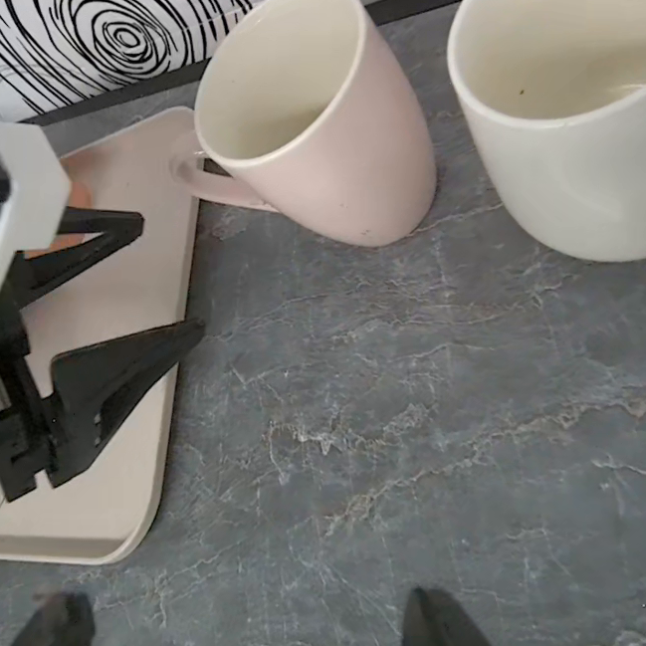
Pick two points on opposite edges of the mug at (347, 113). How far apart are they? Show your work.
True size: about 10.0 cm
Opposite edges: (205, 70), (429, 139)
Size in the image = sqrt((429 - 205)^2 + (139 - 70)^2) = 234 px
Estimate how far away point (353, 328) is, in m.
0.317
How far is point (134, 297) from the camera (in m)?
0.420
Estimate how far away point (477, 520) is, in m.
0.250
